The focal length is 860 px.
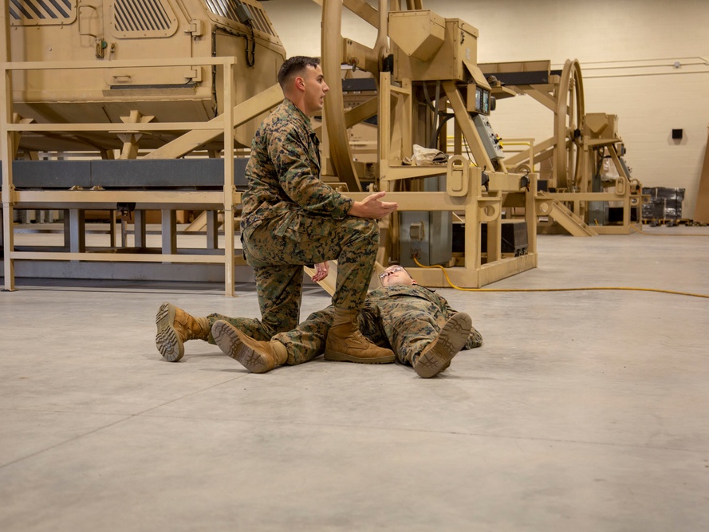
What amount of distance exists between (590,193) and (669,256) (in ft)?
16.5

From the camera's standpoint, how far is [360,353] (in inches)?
131

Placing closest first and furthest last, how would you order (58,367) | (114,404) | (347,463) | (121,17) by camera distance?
(347,463) < (114,404) < (58,367) < (121,17)

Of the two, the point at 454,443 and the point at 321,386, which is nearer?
the point at 454,443

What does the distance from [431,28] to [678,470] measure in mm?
4996

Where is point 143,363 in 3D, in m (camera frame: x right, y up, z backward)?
(-0.82, -0.38, -3.33)

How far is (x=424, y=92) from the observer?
7.10 meters

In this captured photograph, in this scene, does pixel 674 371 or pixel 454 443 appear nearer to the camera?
pixel 454 443

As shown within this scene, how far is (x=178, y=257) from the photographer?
5602 millimetres

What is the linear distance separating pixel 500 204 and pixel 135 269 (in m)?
2.87

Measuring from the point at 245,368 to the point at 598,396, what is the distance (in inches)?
50.6

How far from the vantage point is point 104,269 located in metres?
6.40

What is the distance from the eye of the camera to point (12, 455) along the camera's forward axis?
6.88 feet

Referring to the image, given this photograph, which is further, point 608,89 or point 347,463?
point 608,89

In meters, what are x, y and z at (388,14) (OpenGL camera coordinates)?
(0.26, 1.92, -6.56)

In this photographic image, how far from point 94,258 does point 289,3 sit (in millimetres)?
16707

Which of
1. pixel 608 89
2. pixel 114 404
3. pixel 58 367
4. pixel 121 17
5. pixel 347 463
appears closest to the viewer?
pixel 347 463

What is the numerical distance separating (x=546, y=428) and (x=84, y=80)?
523cm

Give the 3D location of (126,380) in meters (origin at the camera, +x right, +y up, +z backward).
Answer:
(-0.80, -0.40, -3.01)

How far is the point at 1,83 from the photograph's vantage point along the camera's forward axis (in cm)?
583

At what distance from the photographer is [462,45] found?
6912mm

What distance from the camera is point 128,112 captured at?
654 cm

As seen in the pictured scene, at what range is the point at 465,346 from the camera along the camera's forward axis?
3687 millimetres
